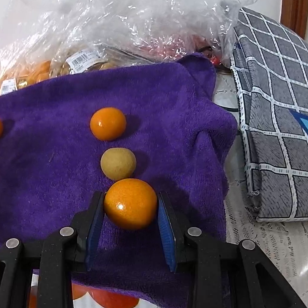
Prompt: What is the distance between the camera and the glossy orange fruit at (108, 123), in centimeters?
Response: Around 15.9cm.

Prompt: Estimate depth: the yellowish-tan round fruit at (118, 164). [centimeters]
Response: Around 13.5cm.

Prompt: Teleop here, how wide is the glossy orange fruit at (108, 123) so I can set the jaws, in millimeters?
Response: Around 33mm.

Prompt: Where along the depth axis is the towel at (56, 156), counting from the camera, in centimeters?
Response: Around 17.6cm.

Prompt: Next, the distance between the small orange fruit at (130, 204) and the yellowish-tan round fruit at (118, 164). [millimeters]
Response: Around 39mm.

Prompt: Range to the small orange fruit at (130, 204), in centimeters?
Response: Around 10.3cm.

